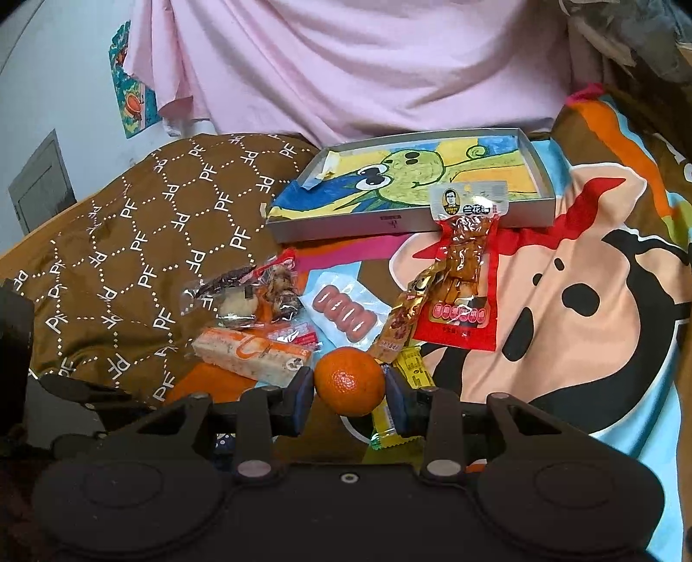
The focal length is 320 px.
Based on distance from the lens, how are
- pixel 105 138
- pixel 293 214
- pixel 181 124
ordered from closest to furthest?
1. pixel 293 214
2. pixel 181 124
3. pixel 105 138

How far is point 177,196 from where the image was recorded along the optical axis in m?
0.45

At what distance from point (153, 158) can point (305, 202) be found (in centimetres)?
31.9

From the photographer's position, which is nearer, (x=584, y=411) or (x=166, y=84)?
(x=584, y=411)

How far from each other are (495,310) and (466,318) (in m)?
0.03

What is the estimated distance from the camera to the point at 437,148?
0.48m

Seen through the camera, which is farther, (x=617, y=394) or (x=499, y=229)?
(x=499, y=229)

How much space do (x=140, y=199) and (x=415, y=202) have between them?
1.417 feet

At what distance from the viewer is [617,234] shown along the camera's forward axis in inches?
8.39

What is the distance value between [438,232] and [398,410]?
26.8cm

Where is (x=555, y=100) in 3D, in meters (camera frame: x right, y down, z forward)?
(0.356, -0.341, 0.396)

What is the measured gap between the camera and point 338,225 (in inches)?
14.63

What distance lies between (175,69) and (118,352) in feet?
2.08

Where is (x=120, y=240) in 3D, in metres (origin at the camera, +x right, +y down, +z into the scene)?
(-0.353, -0.089, 0.403)

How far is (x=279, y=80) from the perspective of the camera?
0.49m

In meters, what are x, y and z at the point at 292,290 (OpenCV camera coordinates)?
(-0.063, -0.008, 0.351)

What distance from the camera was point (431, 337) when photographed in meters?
0.29

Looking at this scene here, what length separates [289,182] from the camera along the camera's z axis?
0.50 metres

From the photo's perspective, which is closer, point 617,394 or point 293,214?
point 617,394

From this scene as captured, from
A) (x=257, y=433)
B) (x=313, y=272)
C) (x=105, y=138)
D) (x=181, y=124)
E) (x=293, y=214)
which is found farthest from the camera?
(x=105, y=138)

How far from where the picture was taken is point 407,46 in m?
0.44

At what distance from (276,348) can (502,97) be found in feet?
1.75

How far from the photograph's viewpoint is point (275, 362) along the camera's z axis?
26.6cm
